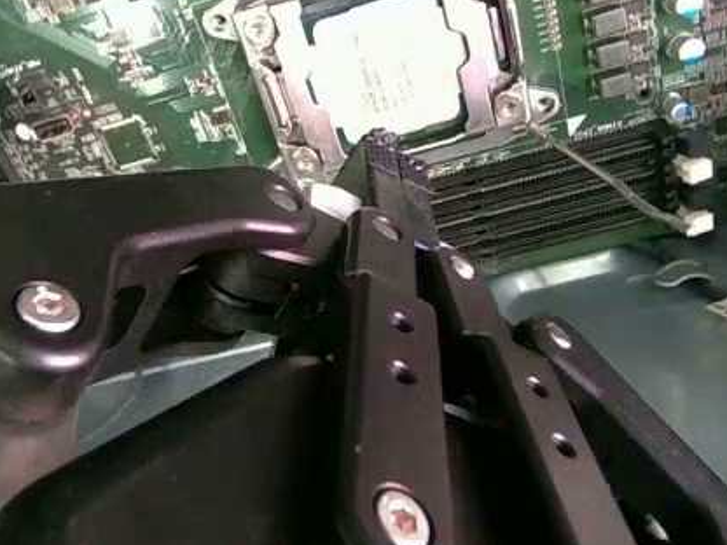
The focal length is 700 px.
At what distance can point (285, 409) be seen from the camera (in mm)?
80

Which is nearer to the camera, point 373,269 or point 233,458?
point 233,458

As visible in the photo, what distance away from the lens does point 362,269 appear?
0.10 metres

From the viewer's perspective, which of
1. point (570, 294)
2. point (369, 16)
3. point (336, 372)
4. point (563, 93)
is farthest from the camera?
point (570, 294)

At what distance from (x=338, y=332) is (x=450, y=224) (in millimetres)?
165

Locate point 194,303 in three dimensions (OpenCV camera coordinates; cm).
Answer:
(-2.6, 0.5, 10.6)

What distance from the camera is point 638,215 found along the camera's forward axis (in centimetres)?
25.2

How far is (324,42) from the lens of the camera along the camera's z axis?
20.8 cm

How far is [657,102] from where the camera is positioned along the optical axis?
23.0cm

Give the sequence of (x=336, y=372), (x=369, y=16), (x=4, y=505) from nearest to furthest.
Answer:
1. (x=4, y=505)
2. (x=336, y=372)
3. (x=369, y=16)

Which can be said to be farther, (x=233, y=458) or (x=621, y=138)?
(x=621, y=138)

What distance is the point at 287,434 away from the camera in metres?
0.08

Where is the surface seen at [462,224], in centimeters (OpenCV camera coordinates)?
(3.5, -1.8, 25.2)

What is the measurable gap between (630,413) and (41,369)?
0.08 m

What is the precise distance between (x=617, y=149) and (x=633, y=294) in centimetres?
5.0

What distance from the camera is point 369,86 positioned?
0.708ft

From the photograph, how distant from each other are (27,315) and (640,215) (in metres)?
0.23

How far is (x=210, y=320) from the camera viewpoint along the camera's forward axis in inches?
4.19

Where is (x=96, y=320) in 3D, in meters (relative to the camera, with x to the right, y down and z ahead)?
(-0.028, 0.005, 0.072)

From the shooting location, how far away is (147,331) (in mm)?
99

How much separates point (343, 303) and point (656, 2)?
0.17m

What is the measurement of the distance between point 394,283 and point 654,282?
0.17m

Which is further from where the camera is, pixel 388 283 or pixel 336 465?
pixel 388 283
